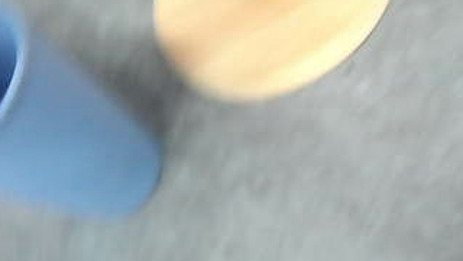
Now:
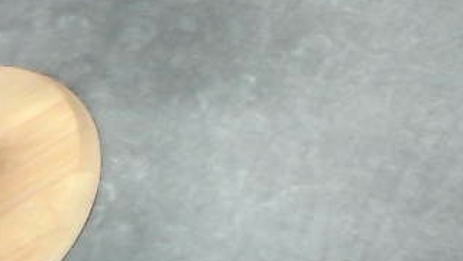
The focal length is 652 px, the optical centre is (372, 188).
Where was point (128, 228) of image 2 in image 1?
[426, 9]
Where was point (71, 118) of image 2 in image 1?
out of view
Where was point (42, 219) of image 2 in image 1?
out of view
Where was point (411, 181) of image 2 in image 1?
out of view
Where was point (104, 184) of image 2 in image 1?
out of view
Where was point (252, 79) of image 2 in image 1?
out of view
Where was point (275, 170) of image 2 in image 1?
out of view
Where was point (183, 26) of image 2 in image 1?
out of view
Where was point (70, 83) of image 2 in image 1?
out of view
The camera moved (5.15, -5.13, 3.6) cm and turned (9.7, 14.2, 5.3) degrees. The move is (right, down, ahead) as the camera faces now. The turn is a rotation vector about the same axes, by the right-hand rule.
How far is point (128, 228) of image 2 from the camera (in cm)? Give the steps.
Same point in image 1: (426, 9)
Lens distortion: small
Corrected for the turn = (426, 9) rotated by (-9.7, -14.2, -5.3) degrees = (252, 126)
Disparity in x = 252 - 128 = 124 px
Pixels from centre = 252 - 372 = -120 px
Depth = (focal length × move right - pixels from centre × move ahead) / disparity = (652 × 5.15 - (-120) × 3.6) / 124 = (3357.8 - (-432)) / 124 = 3789.8 / 124 = 30.6 cm
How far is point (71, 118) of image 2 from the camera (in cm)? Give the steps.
Same point in image 1: out of view, so can't triangulate
Depth by eye ≈ 33.2 cm
